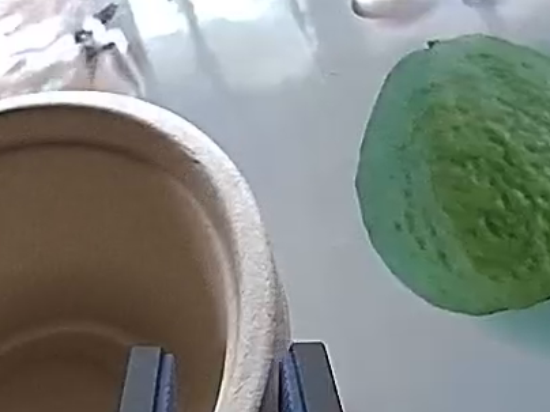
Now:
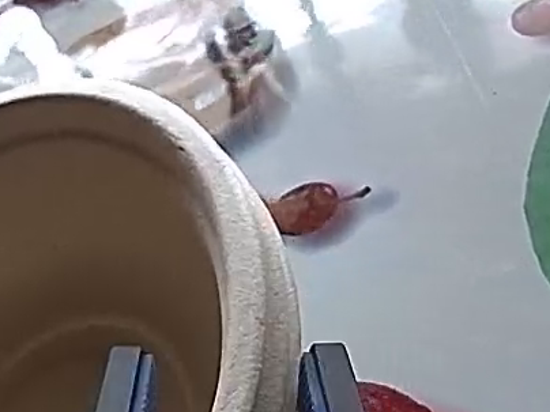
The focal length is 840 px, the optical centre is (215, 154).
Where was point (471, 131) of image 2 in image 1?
[306, 110]
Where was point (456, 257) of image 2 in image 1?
[287, 232]
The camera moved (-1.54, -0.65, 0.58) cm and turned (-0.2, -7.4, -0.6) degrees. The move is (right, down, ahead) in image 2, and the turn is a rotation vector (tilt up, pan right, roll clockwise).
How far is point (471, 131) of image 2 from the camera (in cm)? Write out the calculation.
Same point in image 1: (306, 110)
Lens distortion: too large to triangulate
Depth by eye ≈ 22.9 cm
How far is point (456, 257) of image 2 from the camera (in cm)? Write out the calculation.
Same point in image 1: (287, 232)
Lens distortion: too large to triangulate
Depth by eye ≈ 20.6 cm
